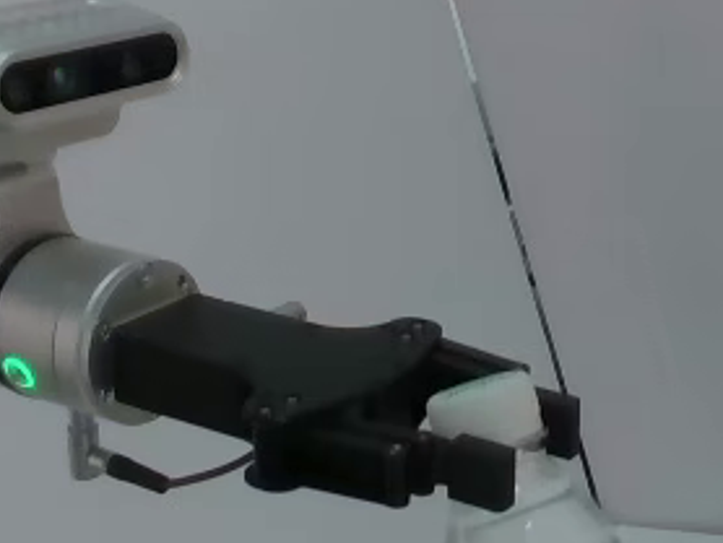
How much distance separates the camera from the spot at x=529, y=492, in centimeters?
Roughly 44.8 cm.
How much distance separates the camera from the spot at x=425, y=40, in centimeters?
Roughly 104.9 cm.
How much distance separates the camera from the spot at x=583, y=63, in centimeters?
Roughly 95.7 cm.
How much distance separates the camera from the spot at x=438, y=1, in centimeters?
Roughly 105.3 cm.
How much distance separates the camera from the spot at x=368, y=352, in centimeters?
Roughly 47.0 cm.
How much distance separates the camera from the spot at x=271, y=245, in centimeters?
Roughly 100.3 cm.
